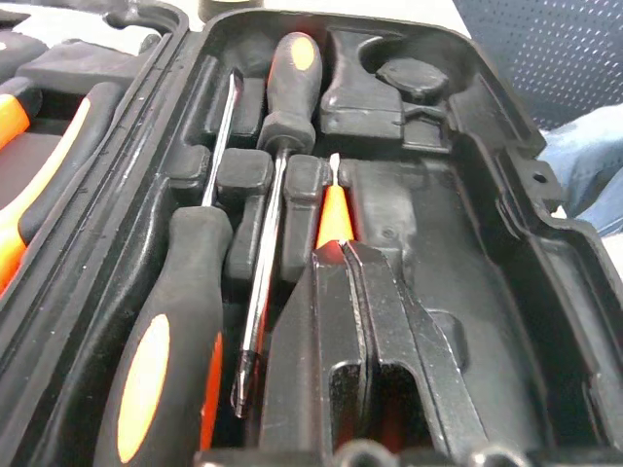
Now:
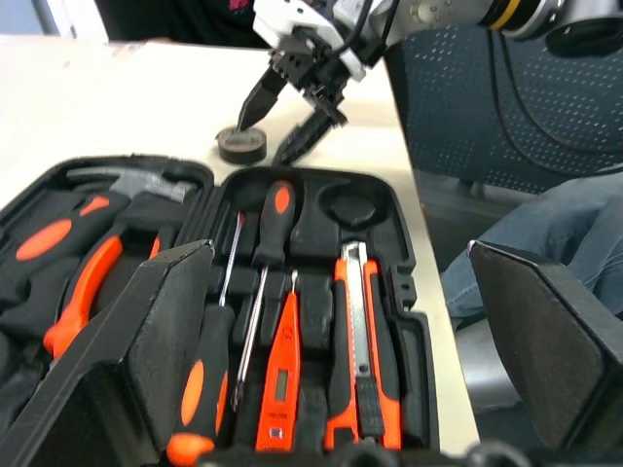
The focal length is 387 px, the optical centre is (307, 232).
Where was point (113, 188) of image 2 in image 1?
[18, 29]
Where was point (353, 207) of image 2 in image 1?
[415, 73]
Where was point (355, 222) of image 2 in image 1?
[422, 92]
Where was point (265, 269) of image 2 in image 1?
[282, 154]
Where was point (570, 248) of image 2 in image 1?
[599, 185]
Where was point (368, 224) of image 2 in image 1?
[442, 96]
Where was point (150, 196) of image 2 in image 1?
[81, 44]
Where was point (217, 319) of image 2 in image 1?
[198, 231]
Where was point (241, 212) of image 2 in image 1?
[236, 74]
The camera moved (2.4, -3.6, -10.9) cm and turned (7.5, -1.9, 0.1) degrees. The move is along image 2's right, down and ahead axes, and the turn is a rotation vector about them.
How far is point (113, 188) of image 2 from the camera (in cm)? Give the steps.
Match in image 1: (18, 29)
Lens distortion: small
Without the rotation = (18, 29) rotated by (-7.5, 1.9, -0.1) degrees = (52, 94)
Shift in y = 94 - 188 = -94 px
Pixels from centre = 94 - 232 = -138 px
Depth = (focal length * move down - pixels from centre * move ahead) / shift = (387 * (-3.6) - (-138) * (-10.9)) / (-94) = (-1393.2 - 1504.2) / (-94) = -2897.4 / (-94) = 30.8 cm
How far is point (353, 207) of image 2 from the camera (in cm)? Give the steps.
Match in image 1: (415, 73)
Lens distortion: small
Without the rotation = (415, 73) rotated by (-7.5, 1.9, -0.1) degrees = (424, 128)
Shift in y = 128 - 207 = -79 px
Pixels from centre = 128 - 232 = -104 px
Depth = (focal length * move down - pixels from centre * move ahead) / shift = (387 * (-3.6) - (-104) * (-10.9)) / (-79) = (-1393.2 - 1133.6) / (-79) = -2526.8 / (-79) = 32.0 cm
